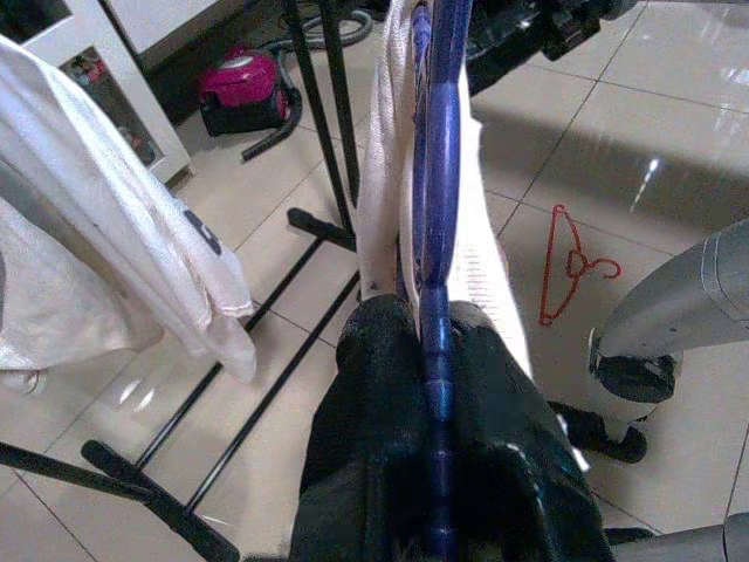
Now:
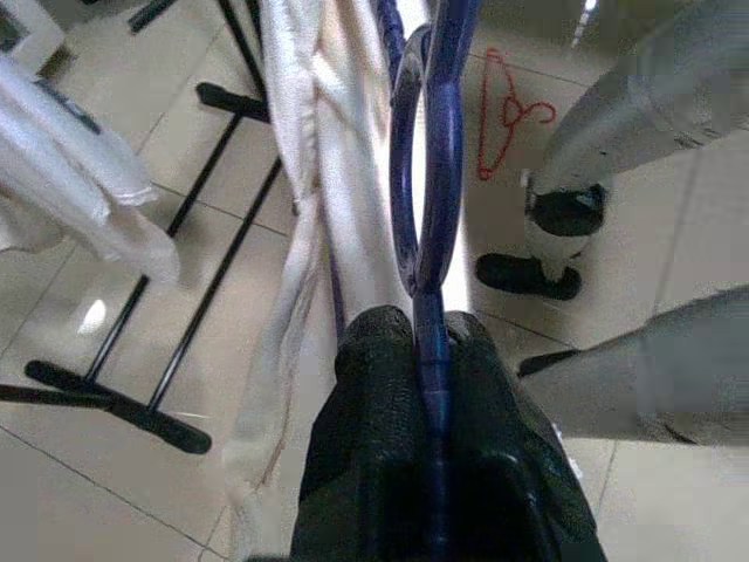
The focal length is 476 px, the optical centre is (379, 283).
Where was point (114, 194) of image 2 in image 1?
[219, 306]
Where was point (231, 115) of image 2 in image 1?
[313, 238]
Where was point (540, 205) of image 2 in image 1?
[605, 366]
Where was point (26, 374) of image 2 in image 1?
[81, 453]
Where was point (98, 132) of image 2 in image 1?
[220, 254]
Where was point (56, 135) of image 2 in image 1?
[189, 254]
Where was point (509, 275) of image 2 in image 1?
[567, 426]
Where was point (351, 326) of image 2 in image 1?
on the gripper
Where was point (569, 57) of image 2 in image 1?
[632, 219]
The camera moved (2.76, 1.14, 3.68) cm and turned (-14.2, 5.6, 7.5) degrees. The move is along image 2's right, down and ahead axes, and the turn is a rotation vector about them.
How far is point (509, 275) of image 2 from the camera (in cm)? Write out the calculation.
Match in image 1: (567, 426)
Lens distortion: small
Corrected for the turn = (567, 426) rotated by (14.2, -5.6, -7.5) degrees = (518, 281)
Shift in x = 518 − 509 = 9 px, too small to triangulate
Depth ≈ 86.3 cm
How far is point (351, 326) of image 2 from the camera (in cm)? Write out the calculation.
Match in image 1: it moves with the camera, so can't triangulate
Depth ≈ 8.8 cm
